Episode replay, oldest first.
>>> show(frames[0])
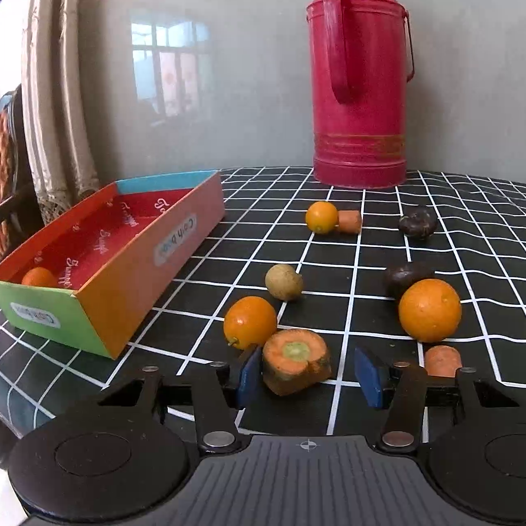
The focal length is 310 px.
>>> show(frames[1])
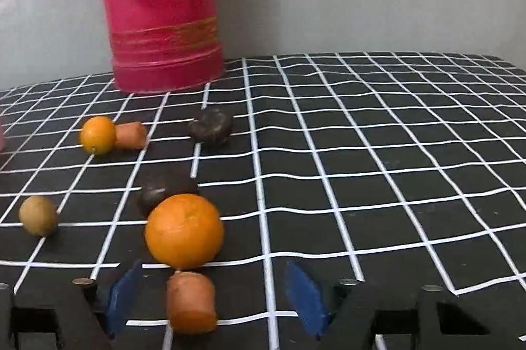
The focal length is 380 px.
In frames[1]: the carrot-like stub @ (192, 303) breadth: 2.1 centimeters
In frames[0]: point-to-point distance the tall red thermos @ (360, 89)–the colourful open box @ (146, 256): 33.0 centimeters
